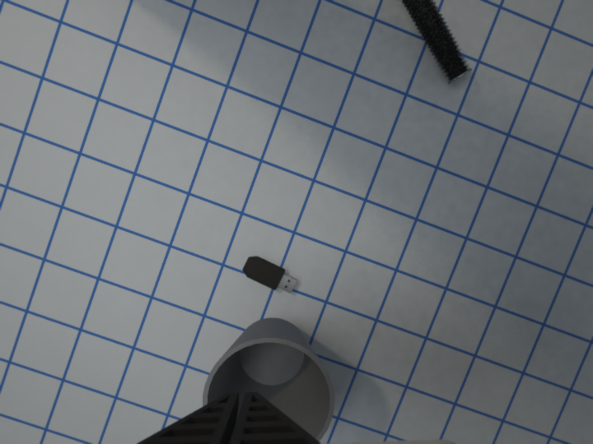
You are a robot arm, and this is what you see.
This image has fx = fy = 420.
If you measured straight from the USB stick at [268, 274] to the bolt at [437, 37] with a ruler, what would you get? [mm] 218 mm.
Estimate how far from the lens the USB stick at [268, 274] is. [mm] 327 mm.
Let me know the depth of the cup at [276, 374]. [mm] 338 mm.
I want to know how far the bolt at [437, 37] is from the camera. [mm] 305 mm.
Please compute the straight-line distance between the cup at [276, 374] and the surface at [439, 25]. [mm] 296 mm.
